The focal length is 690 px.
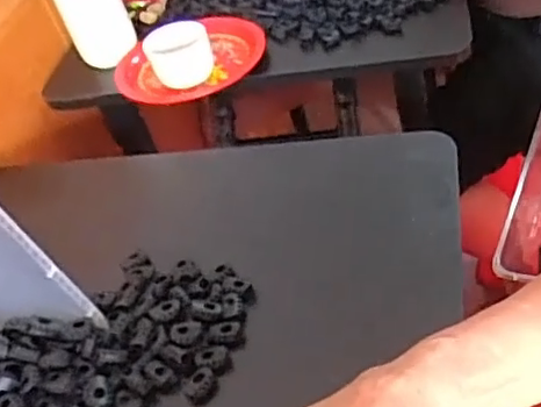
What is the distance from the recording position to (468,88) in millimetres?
1011

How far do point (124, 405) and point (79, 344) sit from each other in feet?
0.20

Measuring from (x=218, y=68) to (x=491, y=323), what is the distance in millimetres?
535

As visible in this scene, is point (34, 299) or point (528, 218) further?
point (528, 218)

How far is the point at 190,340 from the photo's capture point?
1.616ft

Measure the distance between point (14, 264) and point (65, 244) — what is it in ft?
0.49

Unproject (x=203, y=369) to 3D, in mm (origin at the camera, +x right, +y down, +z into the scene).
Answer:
(-44, 112, 481)

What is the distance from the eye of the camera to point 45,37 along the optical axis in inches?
34.97

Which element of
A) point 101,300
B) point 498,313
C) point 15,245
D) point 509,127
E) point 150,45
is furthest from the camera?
point 509,127

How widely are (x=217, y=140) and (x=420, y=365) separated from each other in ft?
2.27

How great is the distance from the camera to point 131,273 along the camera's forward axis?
1.851ft

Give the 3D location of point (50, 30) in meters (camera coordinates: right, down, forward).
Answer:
(-0.265, -0.212, 0.893)

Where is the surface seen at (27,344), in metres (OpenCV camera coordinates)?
(-0.163, 0.096, 0.502)

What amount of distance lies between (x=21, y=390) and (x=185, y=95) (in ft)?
1.24

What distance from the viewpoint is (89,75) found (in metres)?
0.86

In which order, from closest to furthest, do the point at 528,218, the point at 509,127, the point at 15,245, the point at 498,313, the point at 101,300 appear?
1. the point at 498,313
2. the point at 15,245
3. the point at 101,300
4. the point at 528,218
5. the point at 509,127

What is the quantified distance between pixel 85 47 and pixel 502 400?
693 millimetres

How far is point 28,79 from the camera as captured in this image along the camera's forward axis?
0.87 meters

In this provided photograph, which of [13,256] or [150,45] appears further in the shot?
[150,45]

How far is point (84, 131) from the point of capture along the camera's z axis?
899 mm

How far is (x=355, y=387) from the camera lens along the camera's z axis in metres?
0.30

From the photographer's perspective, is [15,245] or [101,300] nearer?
[15,245]

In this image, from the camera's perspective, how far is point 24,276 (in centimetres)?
48.7
